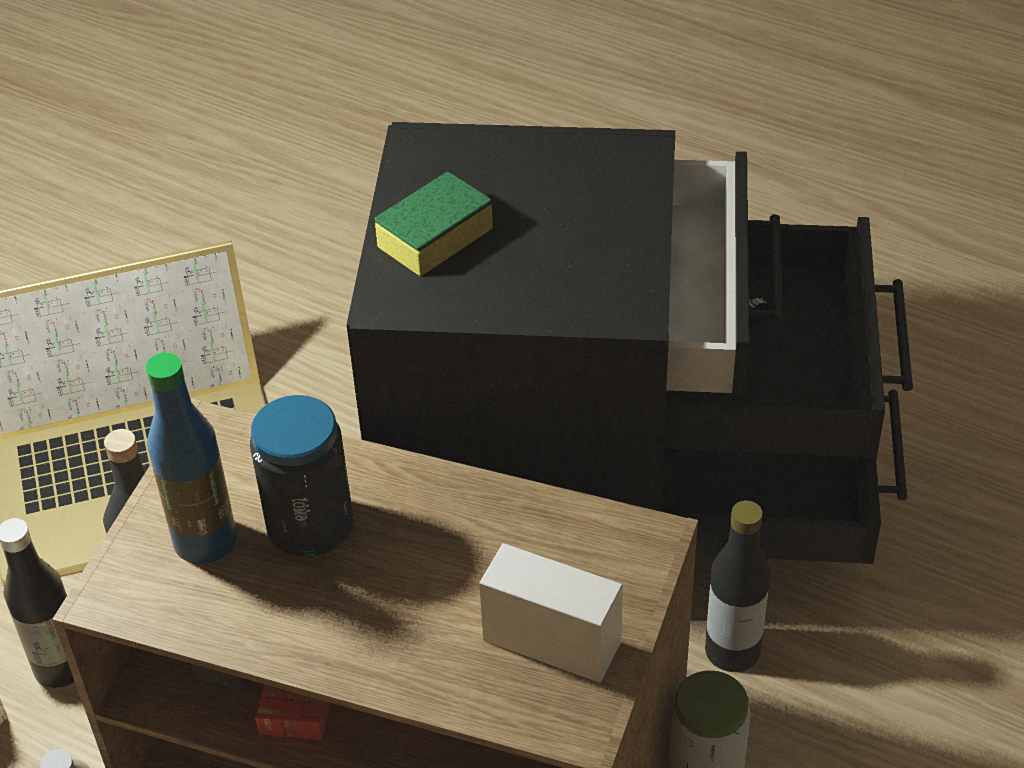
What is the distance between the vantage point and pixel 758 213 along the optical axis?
2439 millimetres

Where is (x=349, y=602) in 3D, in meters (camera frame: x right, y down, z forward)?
(-0.147, 0.197, 1.618)

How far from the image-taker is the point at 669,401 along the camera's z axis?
1837mm

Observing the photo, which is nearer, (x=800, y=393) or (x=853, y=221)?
(x=800, y=393)

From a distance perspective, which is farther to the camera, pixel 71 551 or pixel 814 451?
pixel 71 551

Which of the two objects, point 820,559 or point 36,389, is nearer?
point 820,559

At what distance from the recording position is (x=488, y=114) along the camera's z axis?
2.61 m

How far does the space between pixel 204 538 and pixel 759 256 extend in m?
0.70

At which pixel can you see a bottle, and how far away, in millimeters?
(187, 467), 1559 millimeters

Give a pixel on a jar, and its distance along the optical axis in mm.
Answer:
(301, 475), 1568 mm

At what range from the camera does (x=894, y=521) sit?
2.06m

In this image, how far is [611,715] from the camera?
1.53 metres

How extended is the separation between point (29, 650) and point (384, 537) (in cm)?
46.8

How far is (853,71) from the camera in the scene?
265.5 centimetres

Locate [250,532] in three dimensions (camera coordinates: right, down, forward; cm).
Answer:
(-24.5, 13.9, 167.8)

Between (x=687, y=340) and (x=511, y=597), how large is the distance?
385mm

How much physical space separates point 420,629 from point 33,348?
750 millimetres

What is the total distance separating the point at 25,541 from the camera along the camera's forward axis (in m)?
1.79

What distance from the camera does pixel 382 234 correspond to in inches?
68.60
